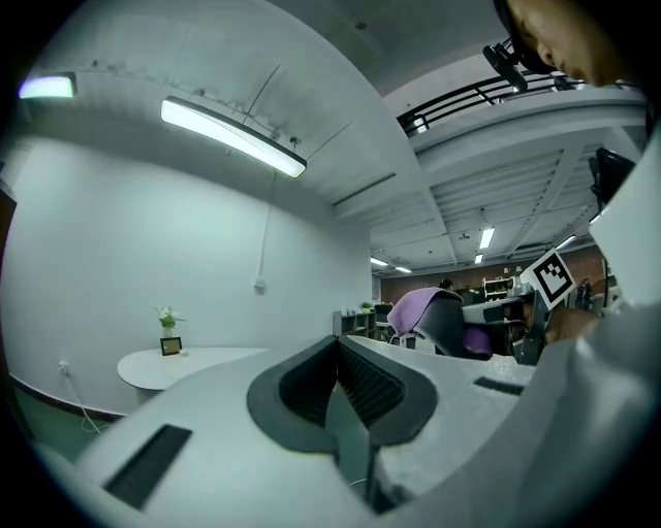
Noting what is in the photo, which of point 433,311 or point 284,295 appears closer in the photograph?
point 433,311

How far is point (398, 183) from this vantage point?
1597 mm

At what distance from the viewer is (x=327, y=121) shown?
3.319 feet

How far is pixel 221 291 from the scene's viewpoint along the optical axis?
3.636 feet

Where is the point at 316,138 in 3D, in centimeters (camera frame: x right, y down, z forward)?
(-13.6, -111.2, 118.1)

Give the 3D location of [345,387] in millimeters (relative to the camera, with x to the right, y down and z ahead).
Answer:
(10, 90, 94)

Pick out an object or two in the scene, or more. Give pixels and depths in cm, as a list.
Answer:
- purple cloth (420, 308): 20.2 cm

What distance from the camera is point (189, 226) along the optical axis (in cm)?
97.0

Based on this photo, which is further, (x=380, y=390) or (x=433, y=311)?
(x=433, y=311)

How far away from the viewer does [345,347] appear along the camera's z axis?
9.5 centimetres

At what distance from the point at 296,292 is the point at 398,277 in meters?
3.777

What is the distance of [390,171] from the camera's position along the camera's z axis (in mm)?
1545

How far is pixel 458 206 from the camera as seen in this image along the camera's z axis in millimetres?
2023

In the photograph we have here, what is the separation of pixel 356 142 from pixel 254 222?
1.215 metres

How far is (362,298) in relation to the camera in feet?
8.024

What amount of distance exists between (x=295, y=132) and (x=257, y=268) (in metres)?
1.272

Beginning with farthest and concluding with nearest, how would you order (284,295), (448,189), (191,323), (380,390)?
(448,189) > (284,295) > (191,323) > (380,390)

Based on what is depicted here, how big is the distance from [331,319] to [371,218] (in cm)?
177.4
